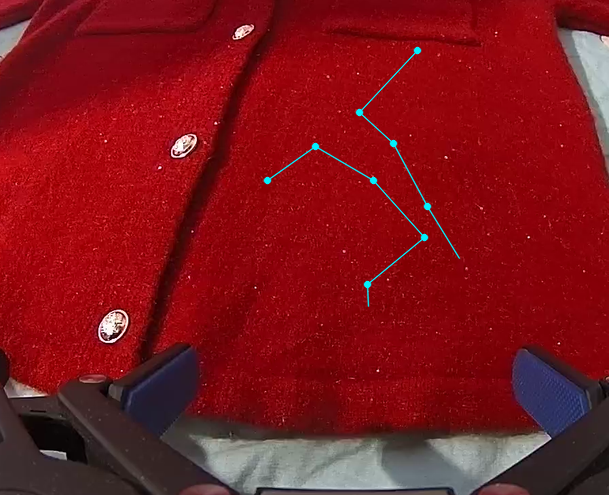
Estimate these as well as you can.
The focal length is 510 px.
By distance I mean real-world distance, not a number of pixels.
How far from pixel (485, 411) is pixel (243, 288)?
Best guess: 0.107 m.

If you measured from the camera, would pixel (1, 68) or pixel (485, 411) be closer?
Pixel (485, 411), it seems.

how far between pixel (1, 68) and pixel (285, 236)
It's about 0.266 m.

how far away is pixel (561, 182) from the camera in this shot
Somewhere near 0.229 m.

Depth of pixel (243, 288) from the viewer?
Around 0.209 m.

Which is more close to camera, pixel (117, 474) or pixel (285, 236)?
That's pixel (117, 474).

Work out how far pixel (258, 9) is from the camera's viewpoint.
The camera is 0.323 m from pixel (258, 9).

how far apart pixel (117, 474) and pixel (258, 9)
About 0.323 m, straight-line.

